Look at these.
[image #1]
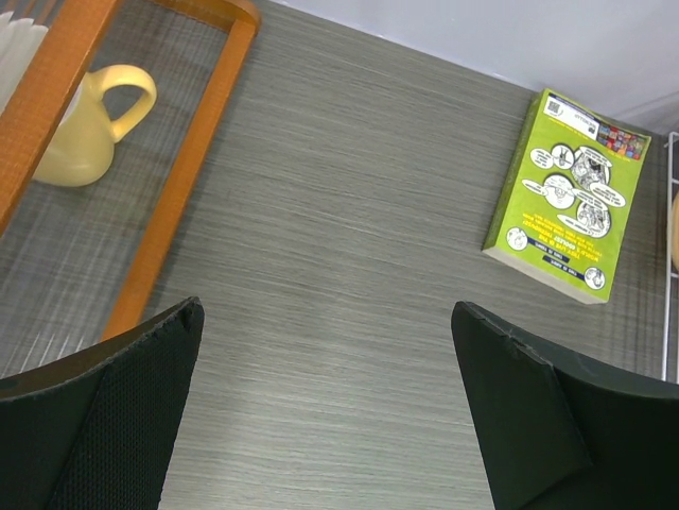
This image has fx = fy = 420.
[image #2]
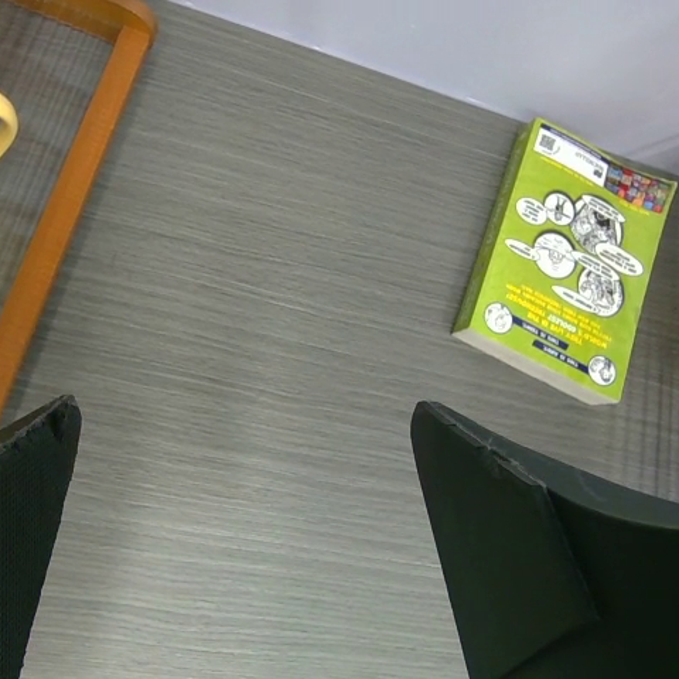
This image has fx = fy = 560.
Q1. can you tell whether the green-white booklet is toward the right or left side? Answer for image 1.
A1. Right.

